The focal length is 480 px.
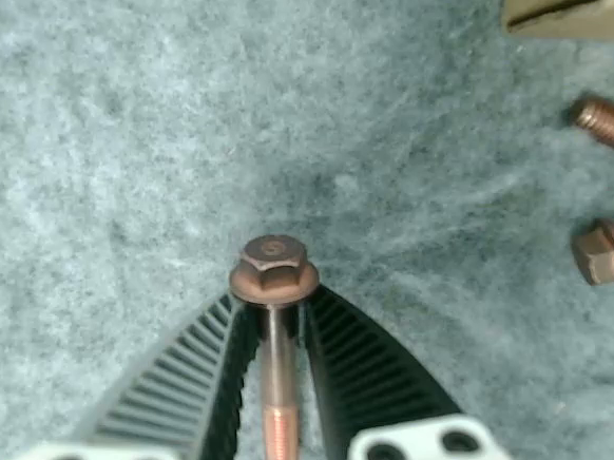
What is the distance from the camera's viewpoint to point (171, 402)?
8.5 cm

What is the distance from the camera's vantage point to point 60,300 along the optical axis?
13.1cm

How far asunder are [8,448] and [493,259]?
0.488ft

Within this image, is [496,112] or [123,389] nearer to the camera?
[123,389]

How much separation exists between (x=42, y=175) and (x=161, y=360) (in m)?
0.07

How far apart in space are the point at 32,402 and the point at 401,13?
5.72 inches

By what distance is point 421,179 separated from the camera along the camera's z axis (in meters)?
0.12

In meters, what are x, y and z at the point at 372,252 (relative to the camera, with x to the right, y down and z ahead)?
(0.018, 0.006, 0.128)

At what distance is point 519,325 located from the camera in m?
0.13

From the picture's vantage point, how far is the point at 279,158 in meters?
0.12

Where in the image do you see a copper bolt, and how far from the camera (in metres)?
(275, 351), 0.119 metres

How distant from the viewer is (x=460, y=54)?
0.395ft

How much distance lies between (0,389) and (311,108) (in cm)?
11.8

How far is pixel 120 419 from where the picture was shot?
81 millimetres

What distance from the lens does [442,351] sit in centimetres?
13.2

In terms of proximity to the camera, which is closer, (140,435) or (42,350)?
(140,435)

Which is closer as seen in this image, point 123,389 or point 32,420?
point 123,389

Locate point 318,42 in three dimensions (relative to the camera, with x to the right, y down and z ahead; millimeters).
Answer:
(3, -47, 121)
